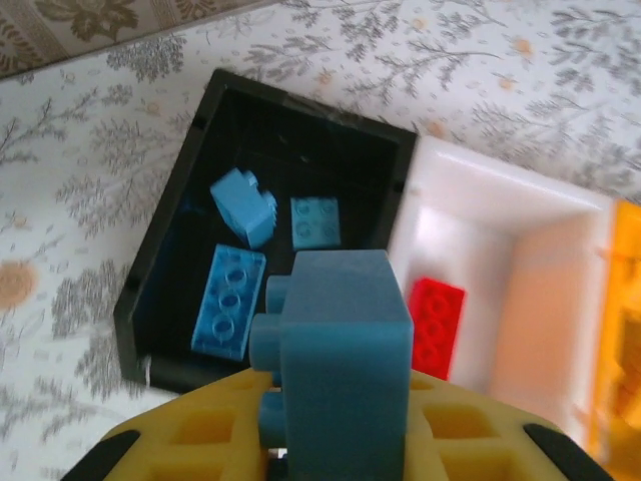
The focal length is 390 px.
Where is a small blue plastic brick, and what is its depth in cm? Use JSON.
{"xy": [223, 323], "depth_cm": 24.0}
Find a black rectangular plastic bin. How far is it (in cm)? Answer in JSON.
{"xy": [305, 149], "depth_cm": 25.6}
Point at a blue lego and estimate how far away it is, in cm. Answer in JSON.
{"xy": [337, 345], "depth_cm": 5.9}
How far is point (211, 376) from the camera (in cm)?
21.6
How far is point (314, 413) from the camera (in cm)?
6.2
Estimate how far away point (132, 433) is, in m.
0.063
